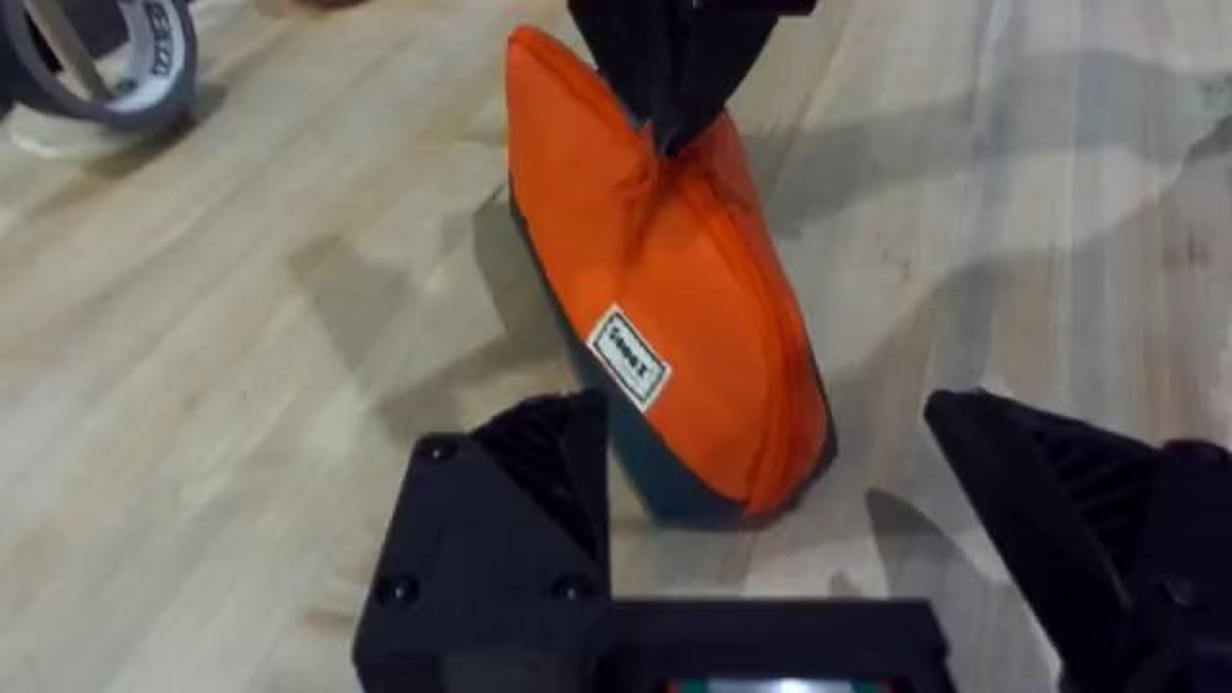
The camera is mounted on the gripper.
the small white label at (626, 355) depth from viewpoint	24.9cm.
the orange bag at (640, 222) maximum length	17.6cm.
